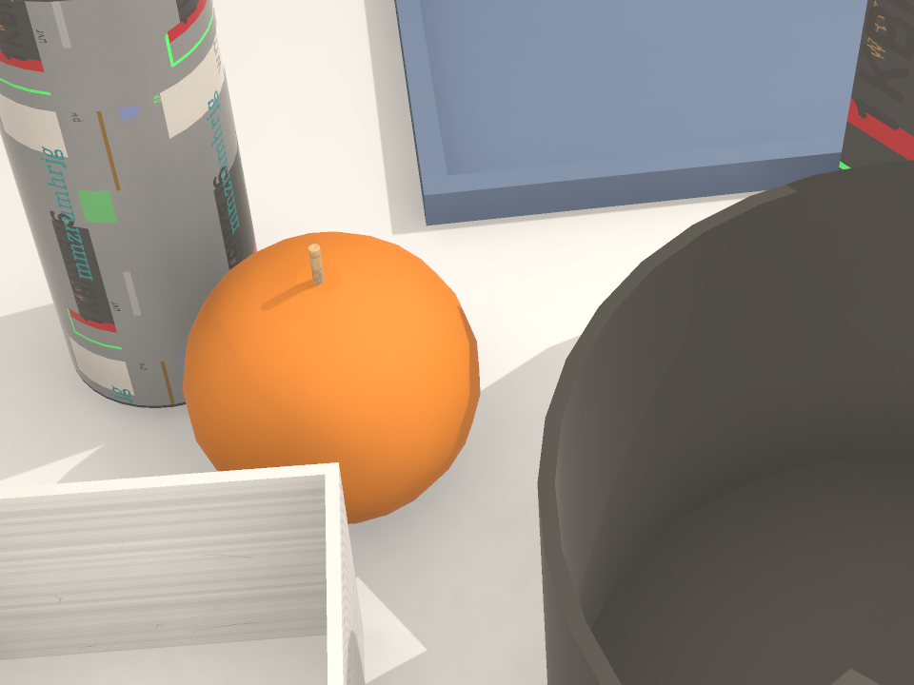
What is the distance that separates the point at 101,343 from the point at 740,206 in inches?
6.51

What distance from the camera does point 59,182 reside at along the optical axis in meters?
0.37

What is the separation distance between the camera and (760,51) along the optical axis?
513 mm

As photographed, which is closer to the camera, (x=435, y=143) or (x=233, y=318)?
(x=233, y=318)

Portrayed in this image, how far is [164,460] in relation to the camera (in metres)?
0.41

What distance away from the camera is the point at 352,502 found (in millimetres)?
368

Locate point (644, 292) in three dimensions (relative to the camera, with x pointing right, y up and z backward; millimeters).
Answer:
(36, 10, -321)

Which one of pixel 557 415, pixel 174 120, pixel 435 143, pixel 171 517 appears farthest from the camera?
pixel 435 143

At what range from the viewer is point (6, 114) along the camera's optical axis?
36.1 cm

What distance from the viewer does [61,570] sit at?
35.0 centimetres

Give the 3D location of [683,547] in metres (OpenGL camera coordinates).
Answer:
(0.053, -0.048, -0.385)

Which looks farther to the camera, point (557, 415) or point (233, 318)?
point (233, 318)

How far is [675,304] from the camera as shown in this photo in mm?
333

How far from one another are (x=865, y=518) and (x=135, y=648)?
172 mm

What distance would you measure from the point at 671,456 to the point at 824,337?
0.141 ft

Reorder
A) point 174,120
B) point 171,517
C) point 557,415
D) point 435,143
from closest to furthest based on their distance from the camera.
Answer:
point 557,415 → point 171,517 → point 174,120 → point 435,143

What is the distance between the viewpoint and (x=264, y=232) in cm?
47.0

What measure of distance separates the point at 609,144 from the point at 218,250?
142 millimetres

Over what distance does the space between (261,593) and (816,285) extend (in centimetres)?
13.8

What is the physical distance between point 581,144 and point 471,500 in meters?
0.13

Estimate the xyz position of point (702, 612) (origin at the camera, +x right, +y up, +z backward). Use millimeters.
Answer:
(55, -61, -373)

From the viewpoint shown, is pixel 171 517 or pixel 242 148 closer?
pixel 171 517

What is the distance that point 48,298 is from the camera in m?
0.46
